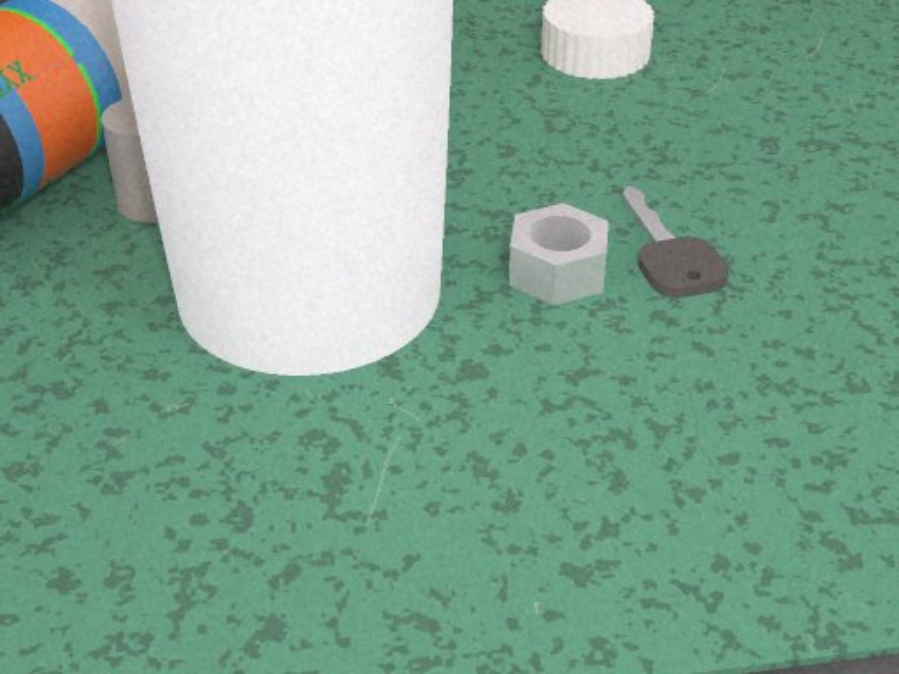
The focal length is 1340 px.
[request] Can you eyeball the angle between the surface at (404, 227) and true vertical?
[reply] Roughly 2°.
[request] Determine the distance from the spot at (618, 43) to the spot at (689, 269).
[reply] Roughly 11.5cm.
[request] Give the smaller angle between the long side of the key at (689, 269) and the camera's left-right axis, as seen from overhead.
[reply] Roughly 74°.
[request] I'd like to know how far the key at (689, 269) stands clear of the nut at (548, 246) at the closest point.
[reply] Roughly 0.9cm.
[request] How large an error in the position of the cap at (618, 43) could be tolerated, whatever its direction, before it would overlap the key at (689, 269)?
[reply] Roughly 7.1cm.
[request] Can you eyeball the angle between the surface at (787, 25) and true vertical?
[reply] Roughly 90°.
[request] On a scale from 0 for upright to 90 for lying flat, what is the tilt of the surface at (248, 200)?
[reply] Roughly 2°.
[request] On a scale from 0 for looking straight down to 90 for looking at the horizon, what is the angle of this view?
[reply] Roughly 51°.
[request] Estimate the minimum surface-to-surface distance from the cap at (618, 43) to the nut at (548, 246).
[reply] Roughly 9.7cm.
